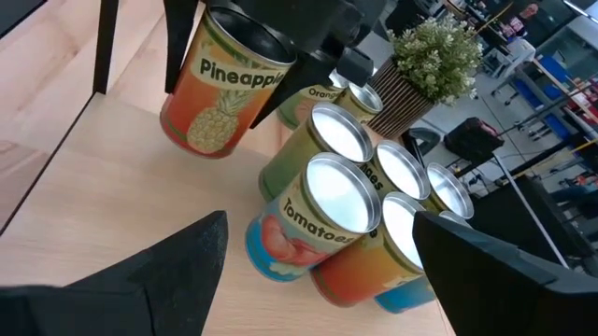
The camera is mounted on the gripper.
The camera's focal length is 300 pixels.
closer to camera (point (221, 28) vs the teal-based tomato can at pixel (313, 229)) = point (221, 28)
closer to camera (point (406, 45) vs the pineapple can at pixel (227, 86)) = pineapple can at pixel (227, 86)
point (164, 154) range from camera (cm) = 27.7
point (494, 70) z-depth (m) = 3.525
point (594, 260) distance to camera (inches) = 73.9
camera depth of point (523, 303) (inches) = 2.4
